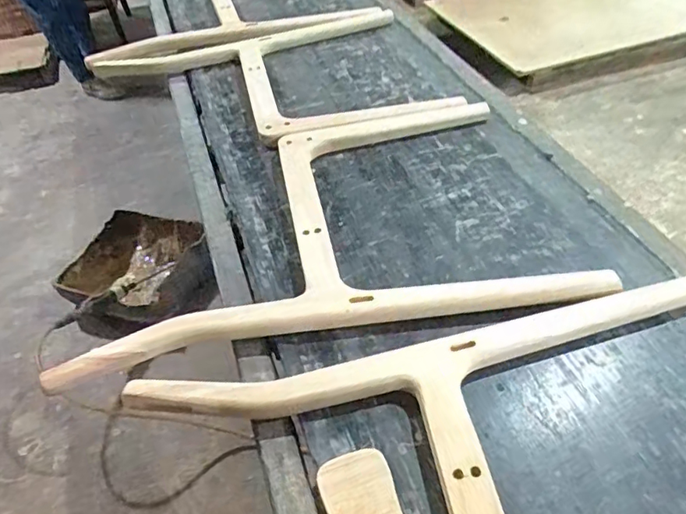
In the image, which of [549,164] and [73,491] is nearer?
[549,164]

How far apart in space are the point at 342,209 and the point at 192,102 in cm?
57.5

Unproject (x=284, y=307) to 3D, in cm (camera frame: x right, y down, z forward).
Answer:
(-8.1, 7.0, 76.7)

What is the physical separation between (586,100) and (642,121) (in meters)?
0.254

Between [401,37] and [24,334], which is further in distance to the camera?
[24,334]

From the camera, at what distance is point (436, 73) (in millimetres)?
1246

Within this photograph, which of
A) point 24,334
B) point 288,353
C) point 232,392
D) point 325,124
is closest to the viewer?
point 232,392

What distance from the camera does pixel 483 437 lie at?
642 millimetres

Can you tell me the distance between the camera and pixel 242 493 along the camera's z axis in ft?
4.404

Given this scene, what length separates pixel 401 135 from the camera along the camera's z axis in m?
1.103

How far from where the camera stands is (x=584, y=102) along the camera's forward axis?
241.5cm

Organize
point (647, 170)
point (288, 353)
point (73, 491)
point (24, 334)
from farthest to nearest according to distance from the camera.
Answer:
point (647, 170) → point (24, 334) → point (73, 491) → point (288, 353)

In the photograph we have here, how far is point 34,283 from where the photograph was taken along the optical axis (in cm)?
180.3

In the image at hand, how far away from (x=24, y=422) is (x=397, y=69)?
1.368 metres

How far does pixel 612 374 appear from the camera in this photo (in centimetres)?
69.5

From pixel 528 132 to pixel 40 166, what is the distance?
1.965 metres

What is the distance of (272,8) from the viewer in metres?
1.779

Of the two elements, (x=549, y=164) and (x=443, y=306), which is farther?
(x=549, y=164)

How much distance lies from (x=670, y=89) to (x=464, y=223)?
206.8 cm

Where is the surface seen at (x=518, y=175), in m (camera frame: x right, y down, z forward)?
(0.315, -0.146, 0.985)

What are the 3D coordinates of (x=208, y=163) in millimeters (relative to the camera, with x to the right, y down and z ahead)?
(-265, -185, 1081)

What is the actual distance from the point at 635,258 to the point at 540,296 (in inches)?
7.70

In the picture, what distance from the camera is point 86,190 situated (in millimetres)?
2209
